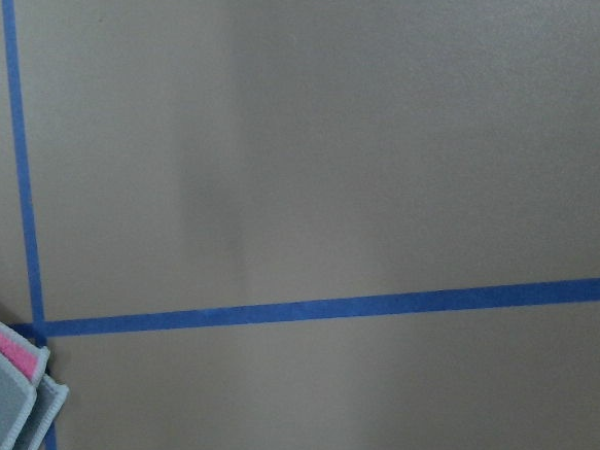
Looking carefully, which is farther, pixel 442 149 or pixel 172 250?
pixel 172 250

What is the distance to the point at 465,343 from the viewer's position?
22.7 cm

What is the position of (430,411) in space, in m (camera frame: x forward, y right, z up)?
(0.232, 0.064, -0.092)

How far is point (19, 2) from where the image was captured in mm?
322

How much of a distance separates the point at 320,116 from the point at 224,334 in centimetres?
13.2

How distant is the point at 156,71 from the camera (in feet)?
0.94

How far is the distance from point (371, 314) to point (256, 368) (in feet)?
0.23

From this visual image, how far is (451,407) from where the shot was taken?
22.9 cm

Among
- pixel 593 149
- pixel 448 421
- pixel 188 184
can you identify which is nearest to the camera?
pixel 593 149

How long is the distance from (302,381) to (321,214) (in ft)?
0.29

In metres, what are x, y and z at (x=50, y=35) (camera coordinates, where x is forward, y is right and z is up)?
(0.313, -0.163, 0.124)

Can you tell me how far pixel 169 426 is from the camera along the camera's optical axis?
0.922 ft

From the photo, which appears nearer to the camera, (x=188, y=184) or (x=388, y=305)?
(x=388, y=305)

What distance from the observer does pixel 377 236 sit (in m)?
0.24

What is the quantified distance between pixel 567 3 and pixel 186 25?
0.659ft

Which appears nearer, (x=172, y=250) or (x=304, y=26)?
(x=304, y=26)

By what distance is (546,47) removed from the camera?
0.21 metres

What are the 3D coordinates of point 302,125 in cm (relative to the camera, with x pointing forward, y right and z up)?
(25.5, 0.1, 5.4)

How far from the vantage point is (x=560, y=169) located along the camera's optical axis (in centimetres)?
21.3

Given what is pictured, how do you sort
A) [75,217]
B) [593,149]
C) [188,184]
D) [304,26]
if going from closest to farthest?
[593,149]
[304,26]
[188,184]
[75,217]

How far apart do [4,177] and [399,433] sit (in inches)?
11.73

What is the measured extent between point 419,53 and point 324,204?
0.294 feet

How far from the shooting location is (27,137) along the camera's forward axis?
0.32 metres
